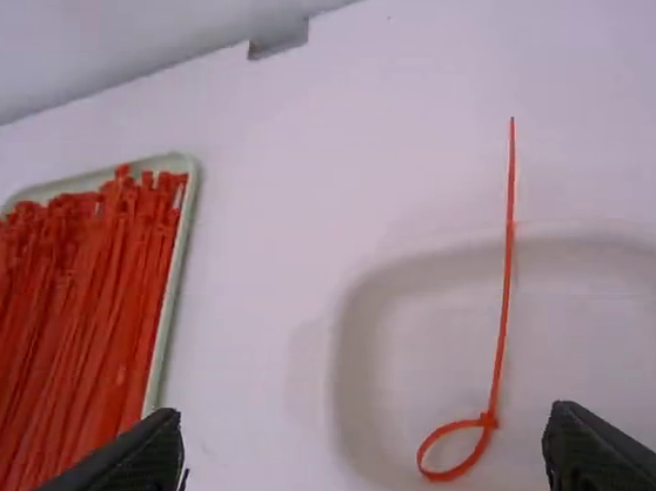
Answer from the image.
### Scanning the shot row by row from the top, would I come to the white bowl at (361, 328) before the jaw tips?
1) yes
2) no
1

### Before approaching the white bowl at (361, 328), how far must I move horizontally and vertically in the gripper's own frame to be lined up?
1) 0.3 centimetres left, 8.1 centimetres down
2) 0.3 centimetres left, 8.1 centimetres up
1

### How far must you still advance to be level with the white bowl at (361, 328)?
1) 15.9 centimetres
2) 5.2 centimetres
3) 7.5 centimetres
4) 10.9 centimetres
1

